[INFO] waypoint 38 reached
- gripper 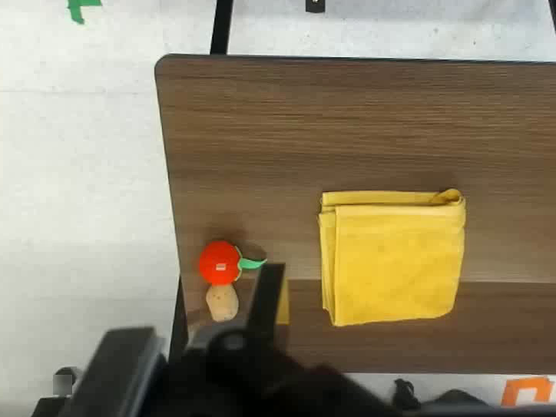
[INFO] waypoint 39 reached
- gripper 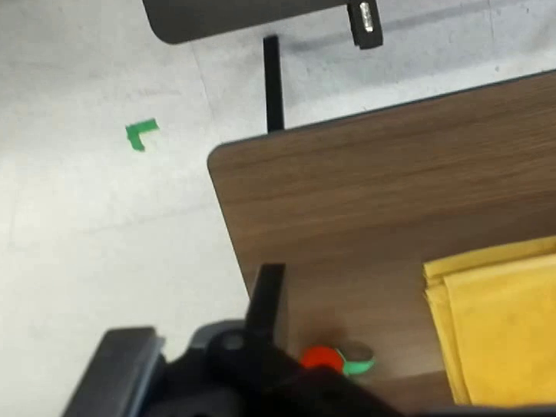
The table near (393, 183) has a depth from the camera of 0.5 m.
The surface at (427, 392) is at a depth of 0.6 m.
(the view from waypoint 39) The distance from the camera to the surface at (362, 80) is 1.2 m.
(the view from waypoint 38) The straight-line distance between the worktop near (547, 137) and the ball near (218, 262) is 0.4 m.
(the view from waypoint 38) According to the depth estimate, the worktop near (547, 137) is 0.6 m from the camera.
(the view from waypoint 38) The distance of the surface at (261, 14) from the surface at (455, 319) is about 0.8 m.
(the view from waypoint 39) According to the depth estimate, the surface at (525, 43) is 1.1 m from the camera.
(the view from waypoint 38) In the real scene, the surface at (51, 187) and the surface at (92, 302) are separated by 0.4 m, point to point.
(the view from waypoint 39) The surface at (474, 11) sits 1.1 m from the camera.
